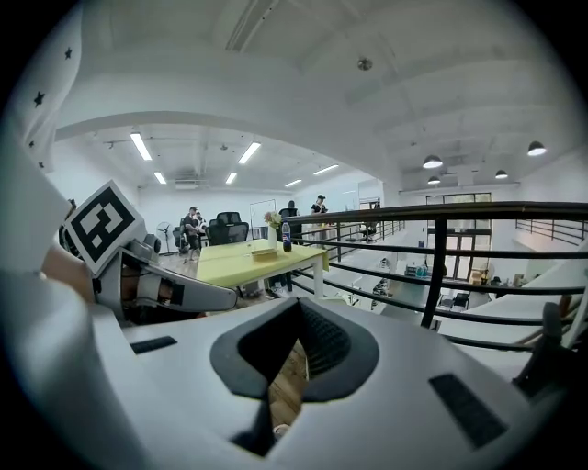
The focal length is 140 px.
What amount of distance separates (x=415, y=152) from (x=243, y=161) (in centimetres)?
530.7

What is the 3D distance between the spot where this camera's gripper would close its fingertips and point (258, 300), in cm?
182.4

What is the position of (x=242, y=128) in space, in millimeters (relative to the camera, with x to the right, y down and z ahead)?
(-685, -1287, 1434)

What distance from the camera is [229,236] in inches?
66.49

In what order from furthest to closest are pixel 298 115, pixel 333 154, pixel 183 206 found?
pixel 183 206 > pixel 333 154 > pixel 298 115

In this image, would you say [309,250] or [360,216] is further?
[309,250]

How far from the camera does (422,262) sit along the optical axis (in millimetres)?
4888

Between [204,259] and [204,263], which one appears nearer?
[204,263]

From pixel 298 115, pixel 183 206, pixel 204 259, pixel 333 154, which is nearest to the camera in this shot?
pixel 204 259

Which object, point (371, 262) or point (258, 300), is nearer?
point (258, 300)

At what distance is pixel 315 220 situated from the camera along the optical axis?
1.157 meters

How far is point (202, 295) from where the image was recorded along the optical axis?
0.115 m

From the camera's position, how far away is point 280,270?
0.753 metres

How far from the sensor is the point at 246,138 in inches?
141.21

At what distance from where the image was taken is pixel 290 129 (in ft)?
5.561

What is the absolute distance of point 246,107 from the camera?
1.281 m

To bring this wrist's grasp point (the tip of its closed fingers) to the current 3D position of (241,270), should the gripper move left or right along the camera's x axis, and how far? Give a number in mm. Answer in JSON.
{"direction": "left", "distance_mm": 274}

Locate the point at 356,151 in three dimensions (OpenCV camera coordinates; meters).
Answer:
(1.372, -1.842, 2.755)

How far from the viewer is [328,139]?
7.154 feet

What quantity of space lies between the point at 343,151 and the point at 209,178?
5.760m

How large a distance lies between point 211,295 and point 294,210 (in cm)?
203.1

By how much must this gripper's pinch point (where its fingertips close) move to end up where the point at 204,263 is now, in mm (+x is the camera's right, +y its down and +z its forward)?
(-592, 158, 682)

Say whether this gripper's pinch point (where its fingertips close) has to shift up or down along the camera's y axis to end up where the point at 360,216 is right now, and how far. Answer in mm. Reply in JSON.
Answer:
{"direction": "up", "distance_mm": 150}

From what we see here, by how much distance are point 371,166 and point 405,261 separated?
15.681 ft

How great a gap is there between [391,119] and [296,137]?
8.688 feet

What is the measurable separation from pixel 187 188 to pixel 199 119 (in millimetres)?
5490

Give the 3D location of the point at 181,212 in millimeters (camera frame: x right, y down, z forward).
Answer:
(-4996, -825, 4952)
